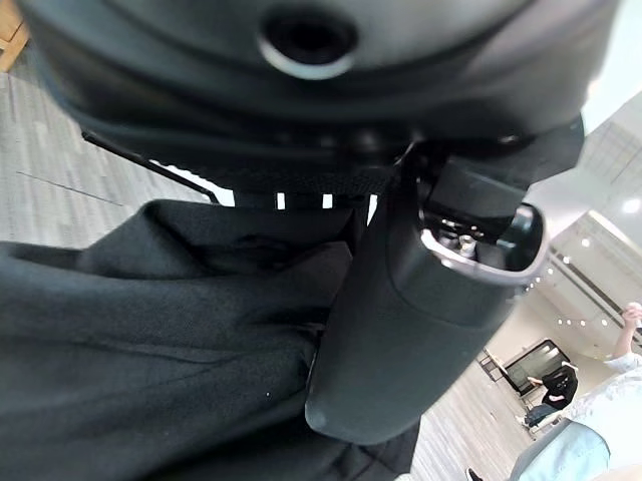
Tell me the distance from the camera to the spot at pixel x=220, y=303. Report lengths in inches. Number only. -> 4
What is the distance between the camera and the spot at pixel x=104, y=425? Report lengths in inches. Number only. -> 4
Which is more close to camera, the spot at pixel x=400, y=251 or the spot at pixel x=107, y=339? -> spot at pixel x=400, y=251
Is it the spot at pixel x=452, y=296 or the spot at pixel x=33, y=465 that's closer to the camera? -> spot at pixel x=452, y=296
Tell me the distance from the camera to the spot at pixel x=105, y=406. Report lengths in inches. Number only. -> 4
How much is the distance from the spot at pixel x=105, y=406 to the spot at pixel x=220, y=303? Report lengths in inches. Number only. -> 2
